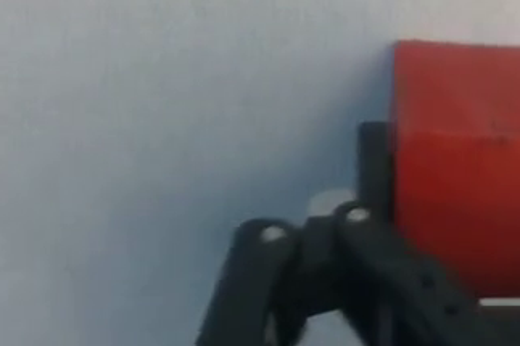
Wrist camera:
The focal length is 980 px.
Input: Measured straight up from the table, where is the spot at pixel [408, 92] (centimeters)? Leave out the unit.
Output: 2.6
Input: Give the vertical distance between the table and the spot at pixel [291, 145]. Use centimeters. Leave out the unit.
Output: 0.0
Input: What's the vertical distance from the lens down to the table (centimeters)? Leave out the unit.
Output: 23.3
